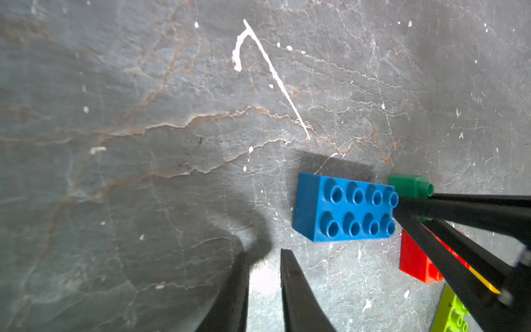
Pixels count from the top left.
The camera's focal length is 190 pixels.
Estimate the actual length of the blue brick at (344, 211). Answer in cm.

It's about 6.2 centimetres long.

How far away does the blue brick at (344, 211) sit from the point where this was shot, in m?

0.102 metres, roughly.

